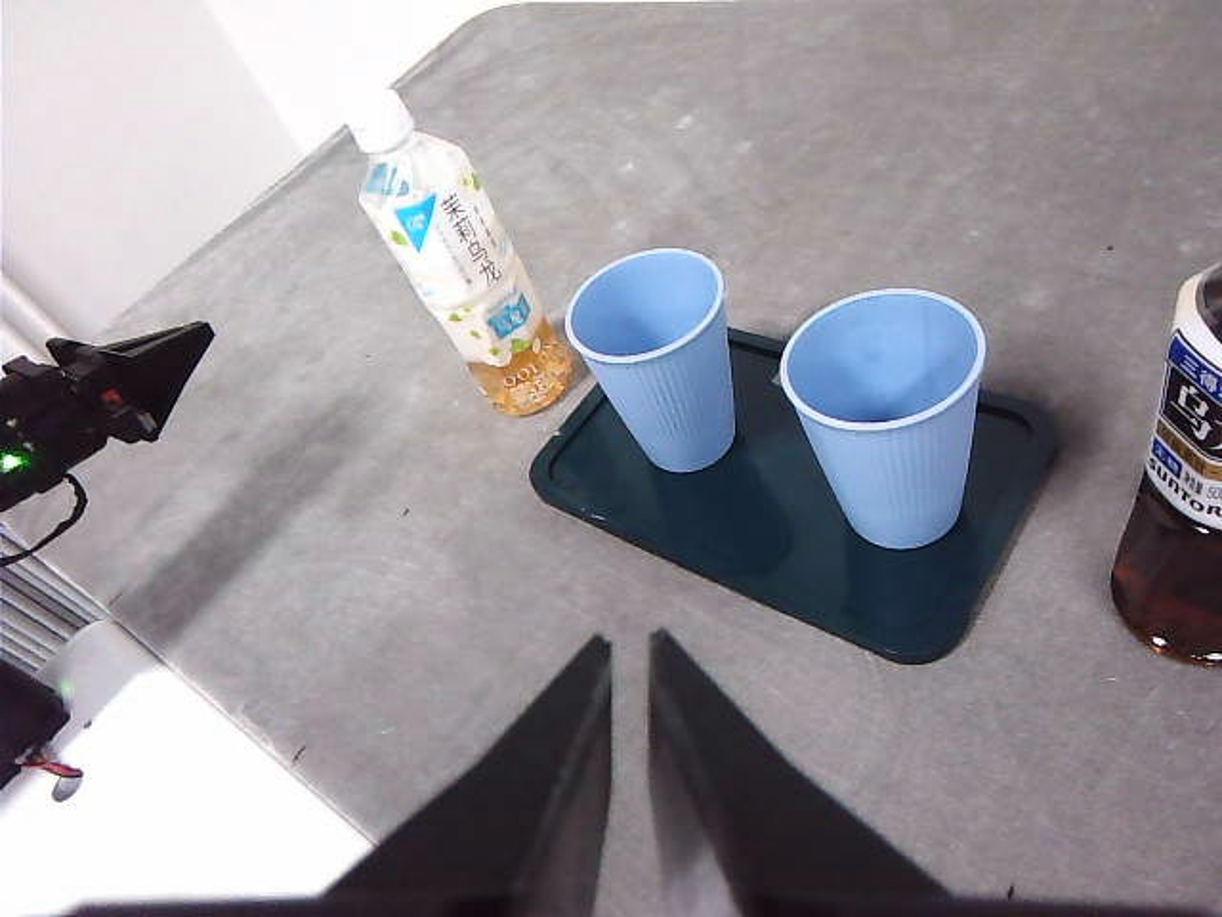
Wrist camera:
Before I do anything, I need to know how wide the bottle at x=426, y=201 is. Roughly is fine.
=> 6 centimetres
